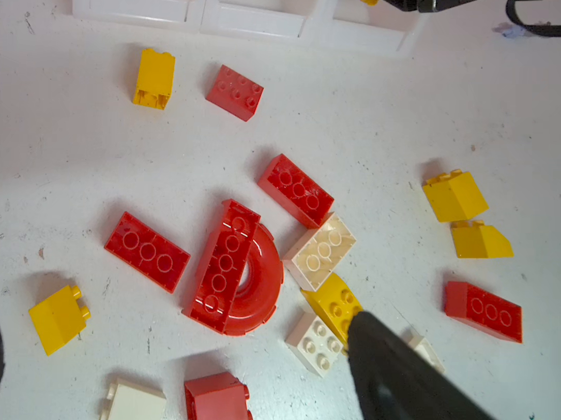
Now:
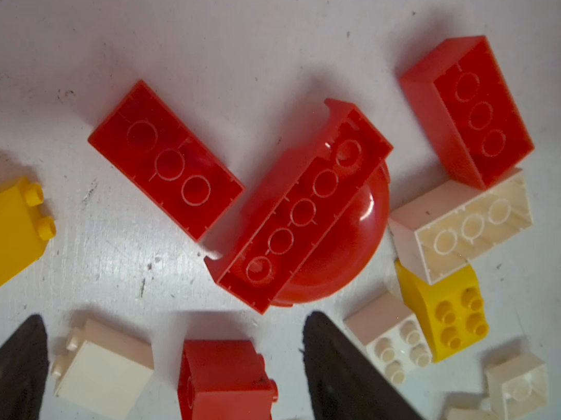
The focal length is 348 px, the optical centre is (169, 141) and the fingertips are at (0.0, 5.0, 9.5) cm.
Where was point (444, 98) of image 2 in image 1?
[276, 186]
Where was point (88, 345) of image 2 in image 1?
[119, 389]
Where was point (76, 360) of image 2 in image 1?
[113, 405]
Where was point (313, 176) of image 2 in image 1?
[224, 240]
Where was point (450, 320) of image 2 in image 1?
[340, 313]
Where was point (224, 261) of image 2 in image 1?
[190, 303]
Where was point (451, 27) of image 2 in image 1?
[273, 153]
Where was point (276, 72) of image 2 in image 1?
[193, 195]
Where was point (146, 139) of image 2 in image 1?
[133, 241]
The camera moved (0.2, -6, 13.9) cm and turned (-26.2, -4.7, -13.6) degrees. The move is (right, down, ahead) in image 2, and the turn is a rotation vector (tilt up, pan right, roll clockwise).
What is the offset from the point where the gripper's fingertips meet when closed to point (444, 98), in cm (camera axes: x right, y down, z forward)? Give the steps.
Match in image 1: (276, 186)
Lens distortion: small
With the camera's turn undone = (276, 186) rotated by (26.2, 4.7, 13.6) degrees = (317, 53)
Parallax in x = 317 - 444 = -127 px
Pixels from centre = 317 - 169 = 148 px
Depth = (focal length * move right - pixels from centre * move ahead) / parallax = (348 * 0.2 - 148 * 13.9) / (-127) = (69.6 - 2057.2) / (-127) = -1987.6 / (-127) = 15.7 cm
Right of the camera = (x - centre x) * depth / focal length = (444 - 169) * 15.7 / 348 = 12.4 cm
Down from the camera = (y - centre y) * depth / focal length = (98 - 141) * 15.7 / 348 = -1.9 cm
Offset = (right, down, depth) - fingertips = (12.4, -1.9, 15.7) - (0.0, 5.0, 9.5) = (12.4, -6.9, 6.2) cm
Between the fingers? no
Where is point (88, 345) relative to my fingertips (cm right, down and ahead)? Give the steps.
Match in image 1: (119, 389)
Lens distortion: small
With the camera's turn undone = (119, 389) rotated by (26.2, 4.7, 13.6) degrees = (124, 186)
Parallax in y = 186 - 345 = -159 px
Pixels from centre = 186 - 141 = 45 px
Depth = (focal length * move down - pixels from centre * move ahead) / parallax = (348 * (-6) - 45 * 13.9) / (-159) = (-2088 - 625.5) / (-159) = -2713.5 / (-159) = 17.1 cm
Right of the camera: about -4.0 cm
Down from the camera: about 9.4 cm
Offset = (right, down, depth) - fingertips = (-4.0, 9.4, 17.1) - (0.0, 5.0, 9.5) = (-4.0, 4.4, 7.6) cm
Between the fingers? no
